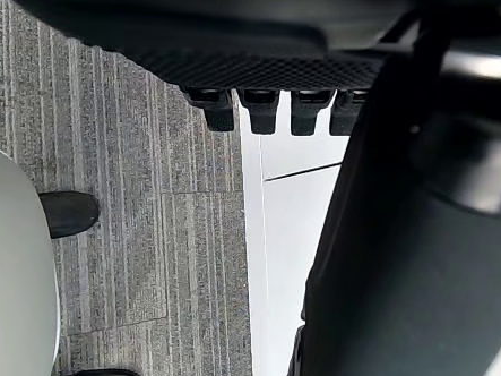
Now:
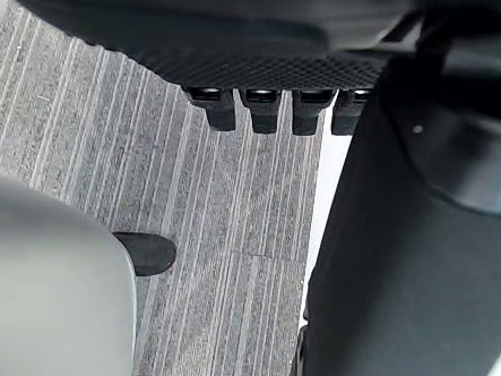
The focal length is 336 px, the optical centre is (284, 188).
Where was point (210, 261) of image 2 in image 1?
[140, 207]
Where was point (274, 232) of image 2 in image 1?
[203, 167]
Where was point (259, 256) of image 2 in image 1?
[192, 193]
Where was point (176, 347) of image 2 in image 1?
[125, 296]
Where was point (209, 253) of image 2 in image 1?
[137, 199]
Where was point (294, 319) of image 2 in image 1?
[241, 247]
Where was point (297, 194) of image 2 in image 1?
hidden
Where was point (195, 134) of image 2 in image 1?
[85, 71]
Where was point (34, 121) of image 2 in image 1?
out of view
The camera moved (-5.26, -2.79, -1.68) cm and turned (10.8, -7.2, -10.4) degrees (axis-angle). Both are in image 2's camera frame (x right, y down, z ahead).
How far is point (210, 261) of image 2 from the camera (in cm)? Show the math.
Same point in image 1: (140, 207)
Lens distortion: small
Corrected for the turn = (140, 207) rotated by (-10.8, 7.2, 10.4) degrees = (178, 247)
Parallax in x = 178 - 210 = -32 px
Pixels from centre = 178 - 284 = -106 px
Depth = (focal length · move right - pixels from centre · move ahead) / parallax = (336 · (-5.26) - (-106) · (-1.68)) / (-32) = (-1767.36 - 178.08) / (-32) = -1945.44 / (-32) = 60.8 cm
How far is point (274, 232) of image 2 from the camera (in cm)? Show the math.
Same point in image 1: (203, 167)
Lens distortion: small
Corrected for the turn = (203, 167) rotated by (-10.8, 7.2, 10.4) degrees = (246, 220)
Parallax in x = 246 - 274 = -28 px
Pixels from centre = 246 - 284 = -38 px
Depth = (focal length · move right - pixels from centre · move ahead) / parallax = (336 · (-5.26) - (-38) · (-1.68)) / (-28) = (-1767.36 - 63.84) / (-28) = -1831.2 / (-28) = 65.4 cm
